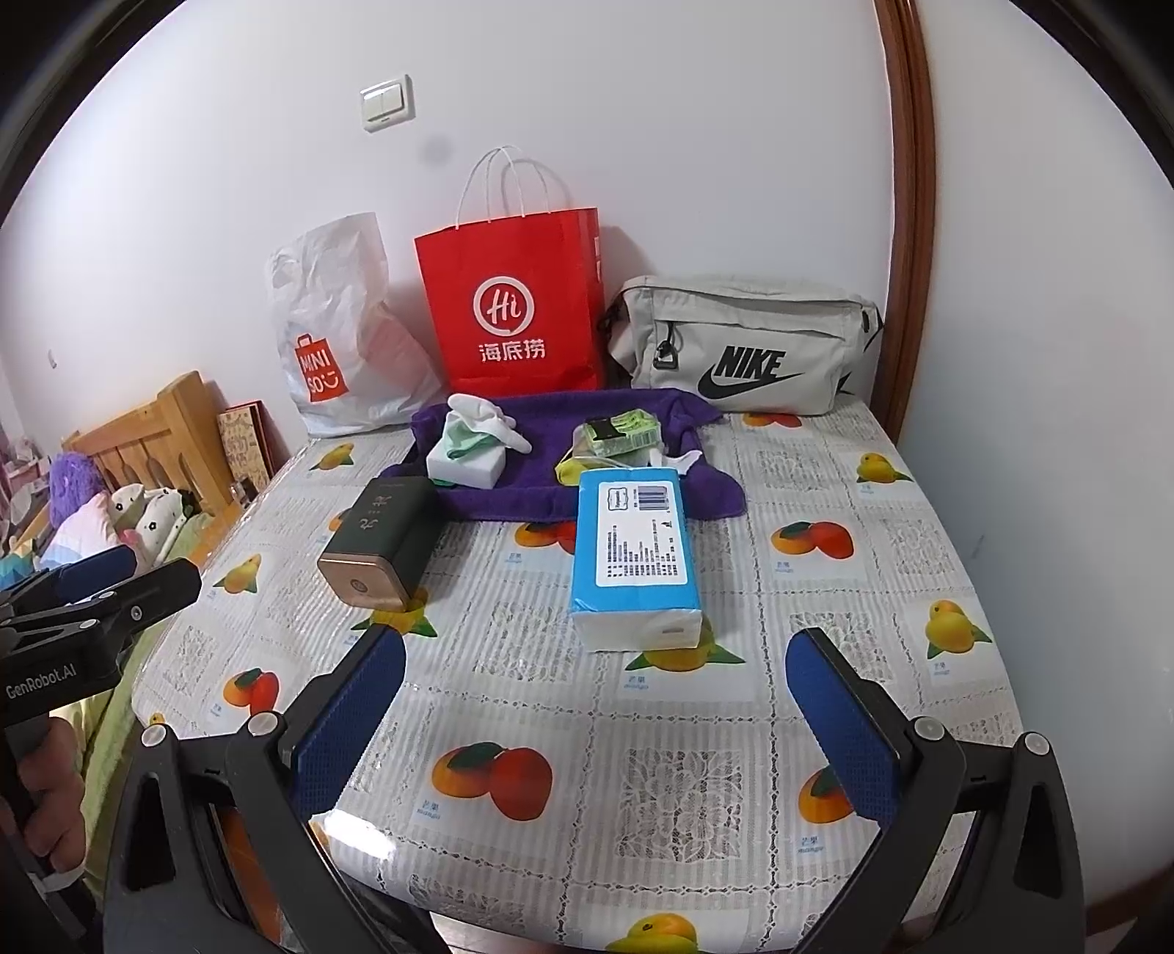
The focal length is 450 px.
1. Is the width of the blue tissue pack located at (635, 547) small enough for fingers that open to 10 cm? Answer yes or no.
Yes
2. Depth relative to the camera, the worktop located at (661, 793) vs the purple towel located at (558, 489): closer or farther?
closer
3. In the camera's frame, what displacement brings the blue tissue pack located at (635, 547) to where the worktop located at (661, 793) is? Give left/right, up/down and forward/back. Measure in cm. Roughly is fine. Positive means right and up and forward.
(+1, -15, -9)
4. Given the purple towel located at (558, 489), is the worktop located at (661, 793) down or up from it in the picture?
down
